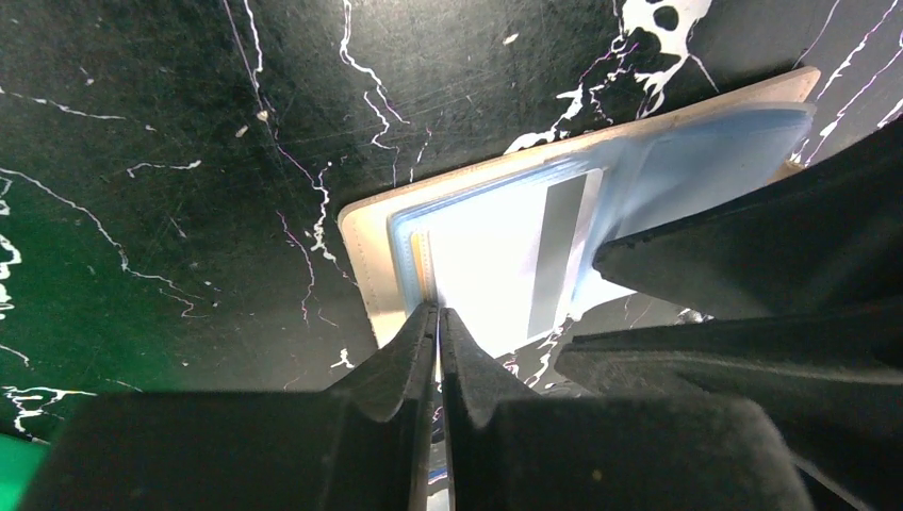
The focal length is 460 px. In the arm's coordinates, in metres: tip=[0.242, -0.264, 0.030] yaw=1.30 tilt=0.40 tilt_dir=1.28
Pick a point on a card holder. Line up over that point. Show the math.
Card holder: pixel (366, 250)
Where the gripper would land: (421, 286)
Gap right in the image ≈ -0.017 m
Gap up in the image ≈ 0.030 m
Image right, in the arm's axes = (cos(yaw), sin(yaw)) = (cos(1.30), sin(1.30)) = (0.267, 0.964)
Image up, in the arm's axes = (-sin(yaw), cos(yaw)) = (-0.964, 0.267)
Move = gap right × image right + gap up × image up = -0.017 × (0.267, 0.964) + 0.030 × (-0.964, 0.267) = (-0.033, -0.008) m
New position = tip + move = (0.242, -0.264) + (-0.033, -0.008) = (0.209, -0.272) m
Length of the move = √((-0.033)² + (-0.008)²) = 0.034 m
Lined up before the move (within 0.02 m)? 0.034 ≥ 0.02, so no
